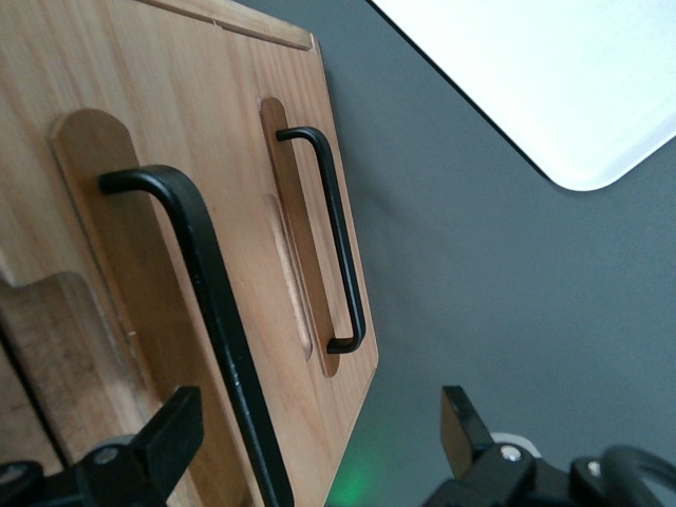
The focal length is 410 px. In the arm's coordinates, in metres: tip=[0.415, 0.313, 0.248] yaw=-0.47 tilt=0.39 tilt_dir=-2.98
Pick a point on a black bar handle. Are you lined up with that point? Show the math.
Black bar handle: pixel (163, 182)
Spot straight below the gripper: (420, 216)
Error right in the image ≈ -0.045 m
Error up in the image ≈ 0.082 m
Image right, in the arm's axes = (cos(yaw), sin(yaw)) = (cos(-0.47), sin(-0.47)) = (0.892, -0.453)
Image up, in the arm's axes = (-sin(yaw), cos(yaw)) = (0.453, 0.892)
Move = error right * image right + error up * image up = -0.045 * (0.892, -0.453) + 0.082 * (0.453, 0.892) = (-0.003, 0.094) m
Target = tip + move = (0.415, 0.313) + (-0.003, 0.094) = (0.412, 0.407) m
Distance to move = sqrt((-0.003)^2 + 0.094^2) = 0.094 m
Lined up (within 0.02 m)? 0.094 >= 0.02, so no
